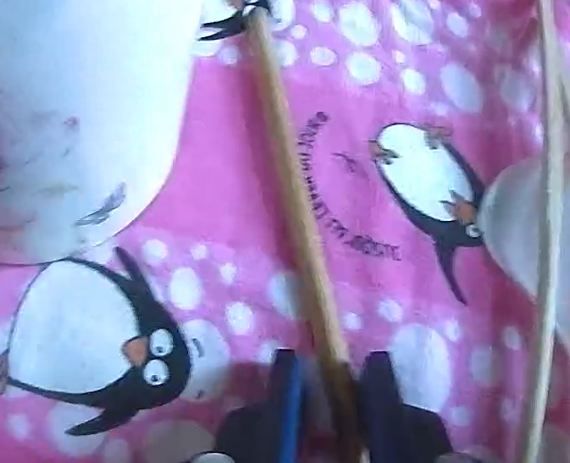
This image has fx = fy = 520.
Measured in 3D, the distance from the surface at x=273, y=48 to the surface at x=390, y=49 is 4.5 cm.
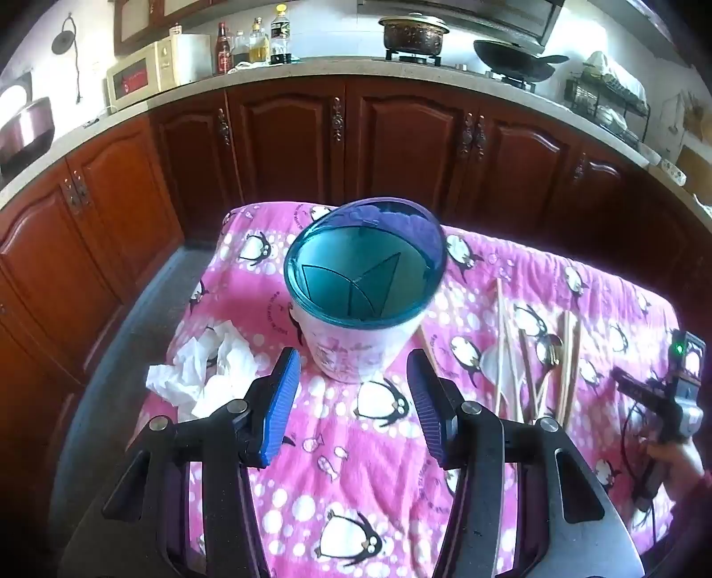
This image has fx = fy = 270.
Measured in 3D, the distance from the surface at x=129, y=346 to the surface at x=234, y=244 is 89.2 cm.
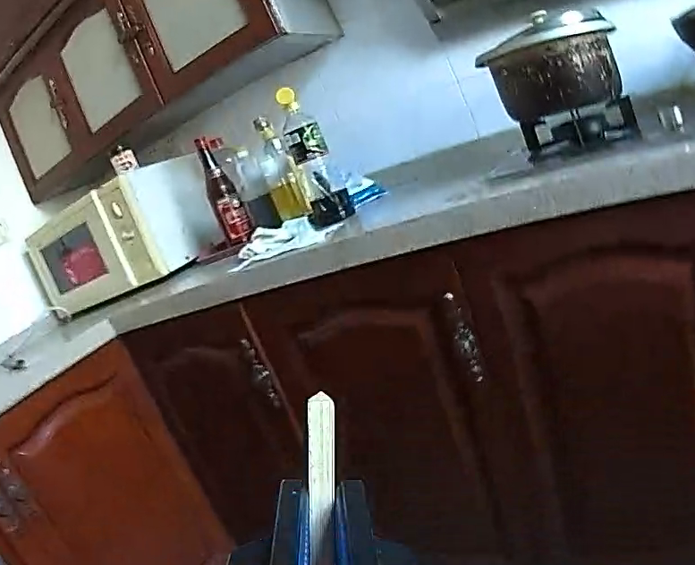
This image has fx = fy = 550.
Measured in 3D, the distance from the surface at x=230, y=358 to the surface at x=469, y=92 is 79.1 cm.
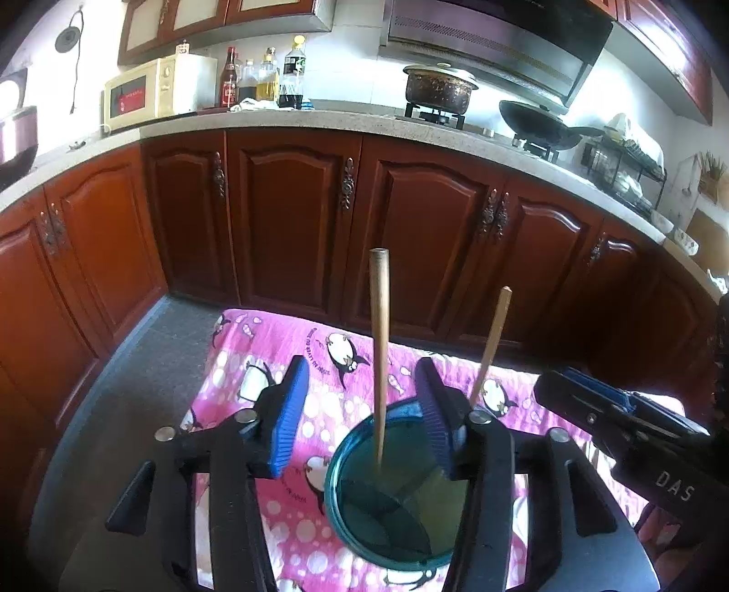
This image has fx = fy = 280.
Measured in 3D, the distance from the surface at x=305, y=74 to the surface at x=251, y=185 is 68.7 cm.
